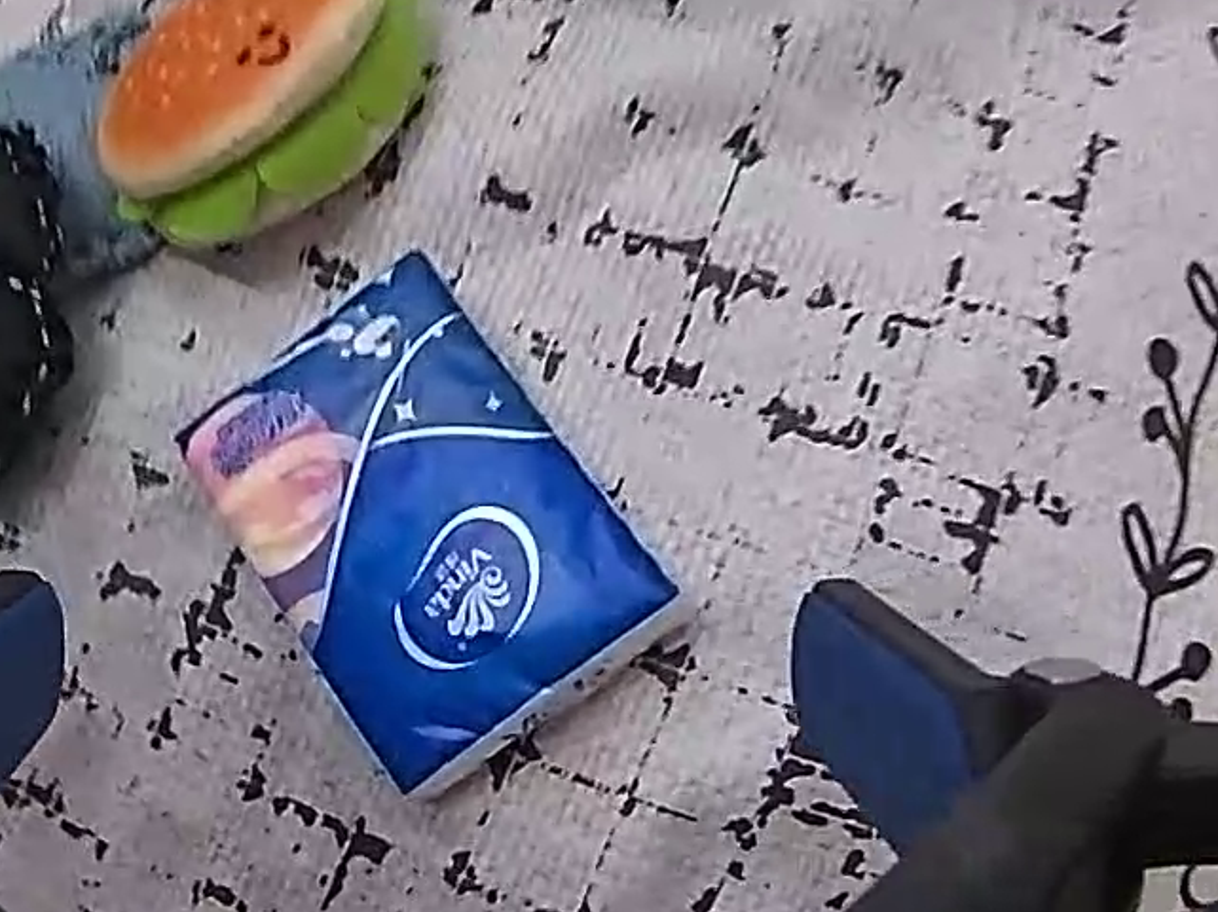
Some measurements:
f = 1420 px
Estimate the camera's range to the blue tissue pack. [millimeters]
The depth is 203mm.
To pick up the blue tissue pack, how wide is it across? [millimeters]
It's about 48mm across.
